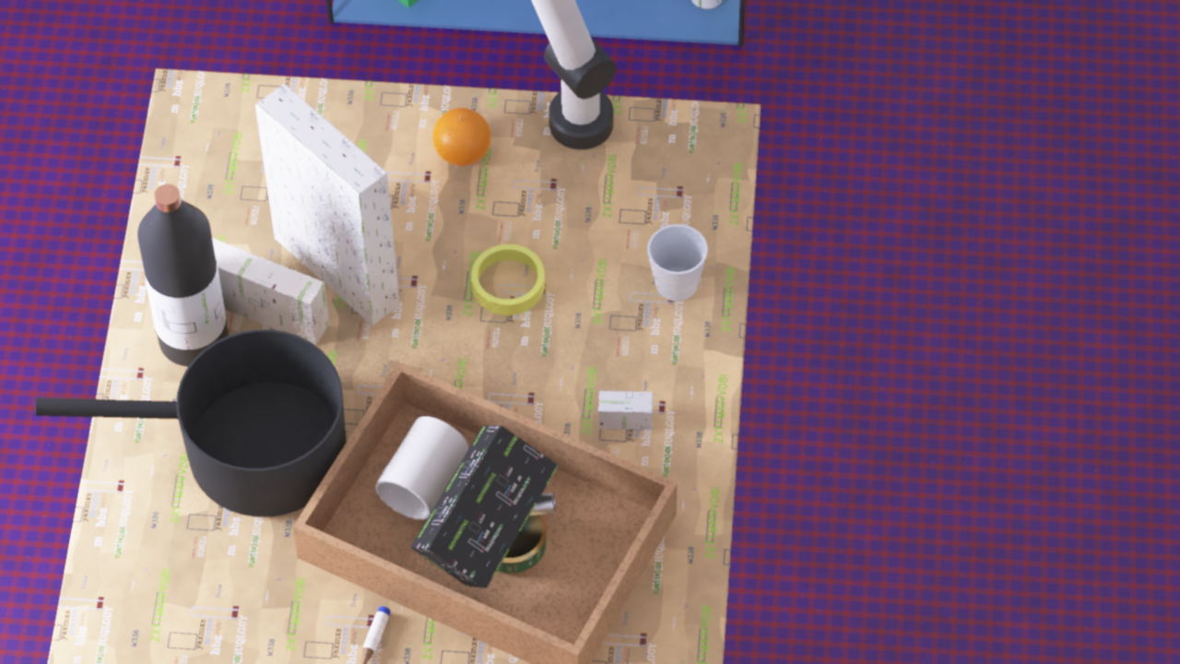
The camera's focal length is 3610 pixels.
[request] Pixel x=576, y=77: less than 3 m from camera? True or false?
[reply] false
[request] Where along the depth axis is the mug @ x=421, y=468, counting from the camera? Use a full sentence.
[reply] The depth of the mug @ x=421, y=468 is 4.31 m.
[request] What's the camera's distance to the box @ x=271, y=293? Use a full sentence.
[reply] The distance from the camera to the box @ x=271, y=293 is 4.45 m.
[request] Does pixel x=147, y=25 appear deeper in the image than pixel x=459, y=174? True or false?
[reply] true
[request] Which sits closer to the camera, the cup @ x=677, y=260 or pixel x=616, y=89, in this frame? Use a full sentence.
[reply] The nearer to the camera, of the cup @ x=677, y=260 and pixel x=616, y=89, is the cup @ x=677, y=260.
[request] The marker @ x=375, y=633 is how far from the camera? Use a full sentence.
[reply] Relative to the camera, the marker @ x=375, y=633 sits at a depth of 4.27 m.
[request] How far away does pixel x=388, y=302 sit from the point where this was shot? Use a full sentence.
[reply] Looking through the camera, pixel x=388, y=302 is about 4.52 m away.
